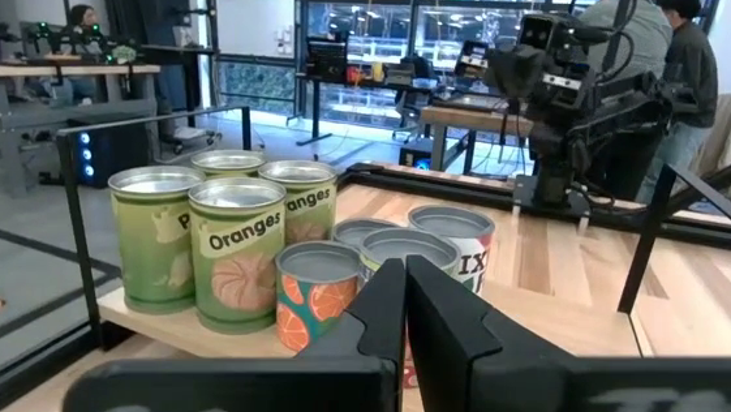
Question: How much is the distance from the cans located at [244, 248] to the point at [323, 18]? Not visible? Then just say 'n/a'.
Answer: roughly 467.6 centimeters

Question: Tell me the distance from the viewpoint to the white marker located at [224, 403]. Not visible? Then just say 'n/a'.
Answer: n/a

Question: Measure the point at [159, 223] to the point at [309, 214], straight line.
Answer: roughly 11.2 centimeters

